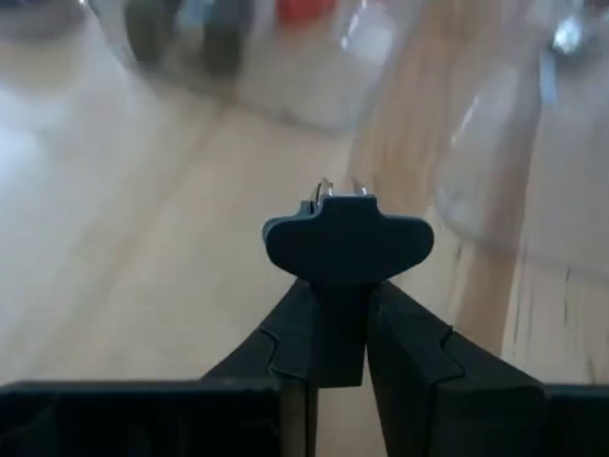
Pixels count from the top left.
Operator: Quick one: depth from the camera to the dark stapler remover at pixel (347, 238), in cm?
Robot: roughly 9.0 cm
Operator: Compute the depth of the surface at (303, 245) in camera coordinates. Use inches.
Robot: roughly 3.5 in
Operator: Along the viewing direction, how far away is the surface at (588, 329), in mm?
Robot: roughly 187 mm
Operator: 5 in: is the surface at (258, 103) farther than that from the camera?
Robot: yep
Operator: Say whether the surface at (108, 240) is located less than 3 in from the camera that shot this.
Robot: nope
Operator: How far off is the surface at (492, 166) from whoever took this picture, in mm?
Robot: roughly 229 mm
